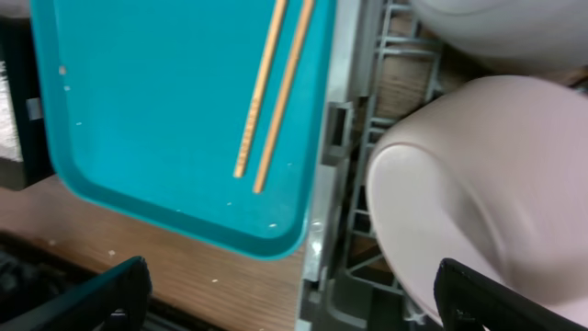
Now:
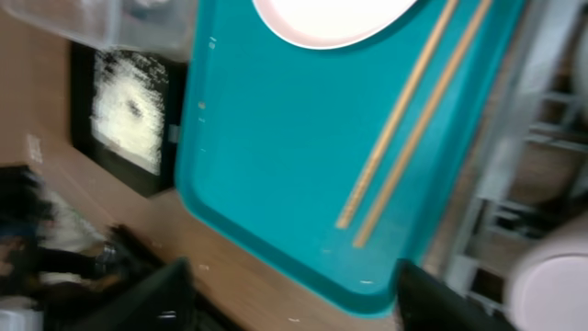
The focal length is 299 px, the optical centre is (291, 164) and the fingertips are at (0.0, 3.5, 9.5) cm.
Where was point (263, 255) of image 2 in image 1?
[168, 223]
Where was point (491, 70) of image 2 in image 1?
out of view
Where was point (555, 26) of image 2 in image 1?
out of view
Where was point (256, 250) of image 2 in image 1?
[160, 220]
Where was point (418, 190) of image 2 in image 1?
[302, 123]
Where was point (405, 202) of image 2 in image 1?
[293, 138]
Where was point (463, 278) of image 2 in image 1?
[330, 188]
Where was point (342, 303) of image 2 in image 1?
[255, 251]
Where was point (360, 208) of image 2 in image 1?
[253, 152]
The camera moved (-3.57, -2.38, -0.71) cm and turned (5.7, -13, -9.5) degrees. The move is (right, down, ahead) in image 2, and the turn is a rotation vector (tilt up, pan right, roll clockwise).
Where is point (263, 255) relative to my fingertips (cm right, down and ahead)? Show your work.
Same point in image 1: (168, 223)
Lens distortion: small
Without the rotation = (168, 223) rotated by (-5.7, 13, 9.5) degrees = (230, 235)
Disparity in x = 230 - 263 = -33 px
Pixels from centre = 230 - 291 = -61 px
Depth = (focal length * move right - pixels from centre * move ahead) / disparity = (299 * (-3.57) - (-61) * (-0.71)) / (-33) = (-1067.43 - 43.31) / (-33) = -1110.74 / (-33) = 33.7 cm
Right of the camera = (x - centre x) * depth / focal length = (263 - 291) * 33.7 / 299 = -3.2 cm
Down from the camera = (y - centre y) * depth / focal length = (255 - 164) * 33.7 / 299 = 10.3 cm
Offset = (right, down, depth) - fingertips = (-3.2, 10.3, 33.7) - (0.0, 3.5, 9.5) = (-3.2, 6.8, 24.2) cm
Is that point where the fingertips would close? no
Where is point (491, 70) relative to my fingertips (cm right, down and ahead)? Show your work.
Same point in image 1: out of view, so can't triangulate
Depth by eye ~ 19.5 cm
Right of the camera ~ 13.2 cm
Down from the camera ~ -6.2 cm
Offset = (right, down, depth) - fingertips = (13.2, -6.2, 19.5) - (0.0, 3.5, 9.5) = (13.2, -9.7, 10.0) cm
Is that point where the fingertips would close? no
